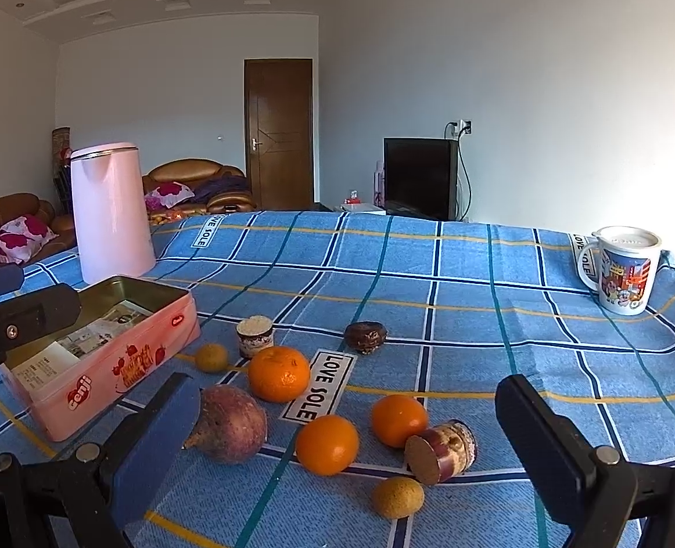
Going straight from the pink tin at pixel <111, 373> to the spot at pixel <337, 175> covers 3.87 m.
Going straight from the spot at pixel <603, 223> to the spot at pixel <279, 469> covers 1.33 m.
Going straight from the spot at pixel <106, 137> to the spot at pixel <255, 164> covers 2.04 m.
Going straight from the spot at pixel <401, 183> to the spot at pixel <610, 88> covers 1.41 m.
Between the pink tin at pixel <111, 373> and the spot at pixel <603, 223>, the one more in the foreground is the pink tin at pixel <111, 373>.
The spot at pixel <337, 175> appears at a camera distance of 3.92 m.
From the look of it, the spot at pixel <401, 183> is 2.14 m from the camera.
The depth of the spot at pixel <279, 469> is 0.19 m.
